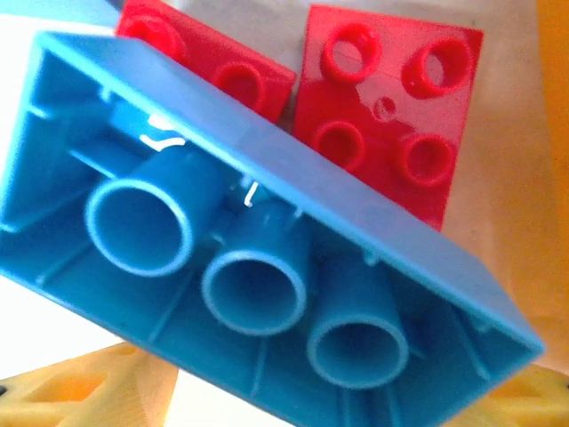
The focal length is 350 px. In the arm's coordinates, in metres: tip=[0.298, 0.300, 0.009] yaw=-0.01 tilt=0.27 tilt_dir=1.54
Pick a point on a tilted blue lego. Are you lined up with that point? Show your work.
Tilted blue lego: at (267, 240)
Where the gripper would land: (286, 344)
Offset right in the picture: about -0.003 m
Offset up in the picture: about 0.040 m
Picture right, in the arm's axes = (cos(yaw), sin(yaw)) = (cos(-0.01), sin(-0.01)) = (1.000, -0.010)
Picture up, in the arm's axes = (-sin(yaw), cos(yaw)) = (0.010, 1.000)
Move = offset right * picture right + offset up * picture up = -0.003 * (1.000, -0.010) + 0.040 * (0.010, 1.000) = (-0.003, 0.040) m
Target = tip + move = (0.298, 0.300) + (-0.003, 0.040) = (0.295, 0.340) m
Distance to move = sqrt((-0.003)^2 + 0.040^2) = 0.040 m
Lined up (within 0.02 m)? 0.040 >= 0.02, so no
